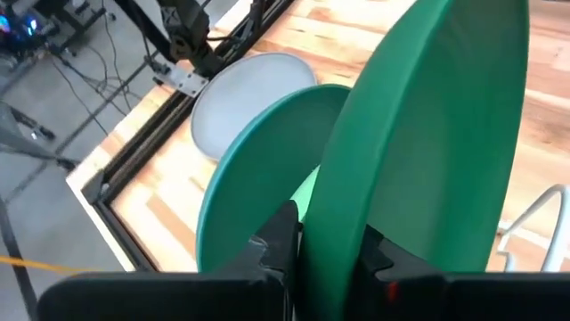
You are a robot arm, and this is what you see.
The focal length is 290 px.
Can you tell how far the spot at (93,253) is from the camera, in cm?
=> About 160.7 centimeters.
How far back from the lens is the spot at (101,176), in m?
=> About 0.602 meters.
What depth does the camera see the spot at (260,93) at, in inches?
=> About 22.8 inches.
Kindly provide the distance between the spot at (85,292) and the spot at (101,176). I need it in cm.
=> About 67.5 centimeters.
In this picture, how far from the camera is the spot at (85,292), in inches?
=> About 1.4 inches.
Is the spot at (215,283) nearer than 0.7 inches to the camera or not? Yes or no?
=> No.
